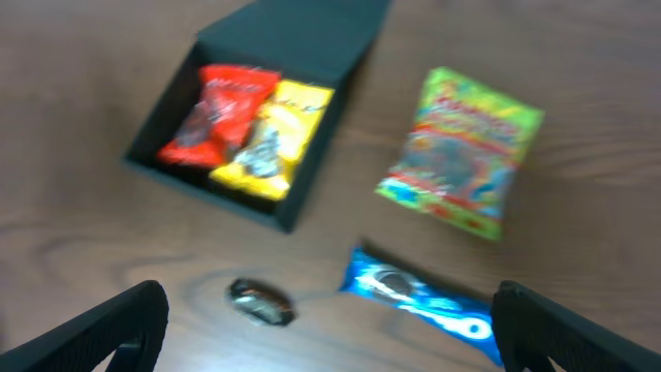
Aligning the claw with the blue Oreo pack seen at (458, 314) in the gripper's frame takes 12.8 cm right and 18.2 cm down.
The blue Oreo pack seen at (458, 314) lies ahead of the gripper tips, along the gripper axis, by 17.5 cm.
